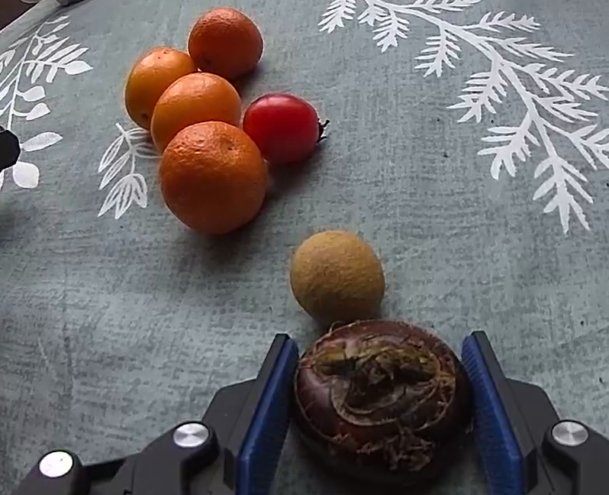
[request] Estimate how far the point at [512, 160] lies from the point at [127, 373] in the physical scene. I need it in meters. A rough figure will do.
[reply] Approximately 0.15 m
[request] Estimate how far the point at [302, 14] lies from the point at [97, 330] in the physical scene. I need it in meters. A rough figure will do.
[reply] Approximately 0.21 m
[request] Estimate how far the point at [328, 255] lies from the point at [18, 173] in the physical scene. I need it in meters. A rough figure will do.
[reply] Approximately 0.22 m
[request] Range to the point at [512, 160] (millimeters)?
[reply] Approximately 154 mm
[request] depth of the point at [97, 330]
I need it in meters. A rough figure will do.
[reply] Approximately 0.16 m
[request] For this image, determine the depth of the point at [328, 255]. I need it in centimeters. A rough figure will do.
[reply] Approximately 13 cm
